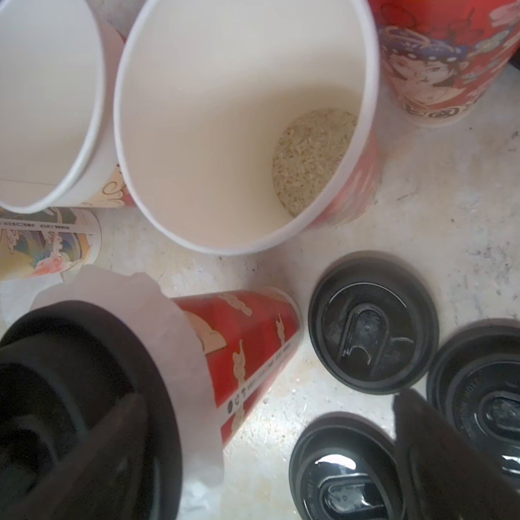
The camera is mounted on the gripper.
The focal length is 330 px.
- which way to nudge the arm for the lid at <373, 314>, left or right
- Right.
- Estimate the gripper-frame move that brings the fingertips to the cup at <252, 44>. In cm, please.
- 0.7 cm to the left, 9.2 cm up and 8.7 cm forward.
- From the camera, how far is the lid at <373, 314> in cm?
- Around 22.5 cm.
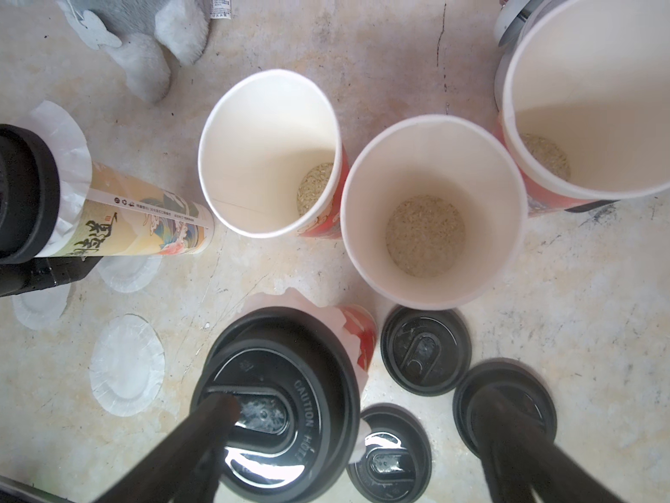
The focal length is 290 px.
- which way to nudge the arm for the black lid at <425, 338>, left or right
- Right.
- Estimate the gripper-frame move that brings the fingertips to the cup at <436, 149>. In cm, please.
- 4.7 cm to the right, 6.5 cm up and 10.4 cm forward.
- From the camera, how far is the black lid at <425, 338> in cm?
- Around 28.3 cm.
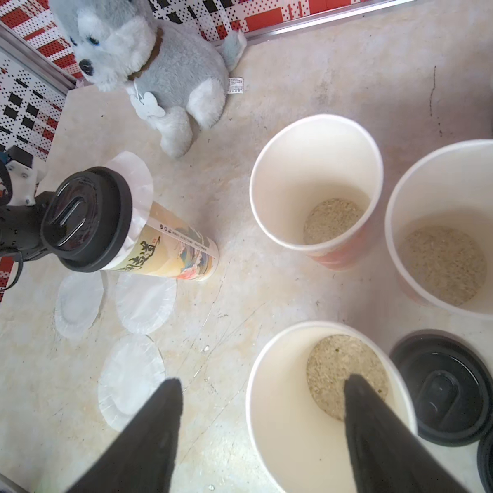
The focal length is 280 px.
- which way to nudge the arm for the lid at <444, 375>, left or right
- Right.
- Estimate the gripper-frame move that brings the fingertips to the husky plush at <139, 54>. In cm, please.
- 15.1 cm to the left, 13.0 cm up and 33.6 cm forward.
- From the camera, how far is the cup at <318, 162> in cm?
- Around 22.9 cm.
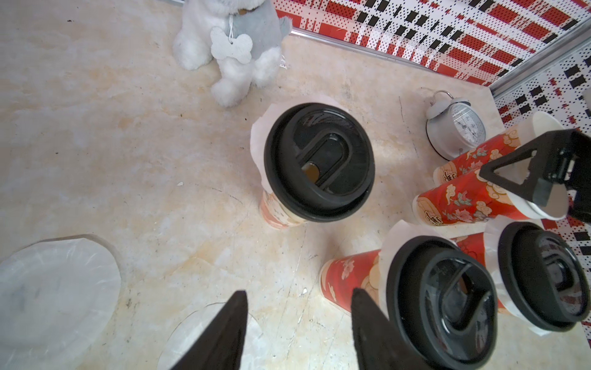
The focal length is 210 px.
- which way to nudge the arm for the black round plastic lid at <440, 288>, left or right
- Right.
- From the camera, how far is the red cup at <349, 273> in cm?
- Around 22.1 cm.
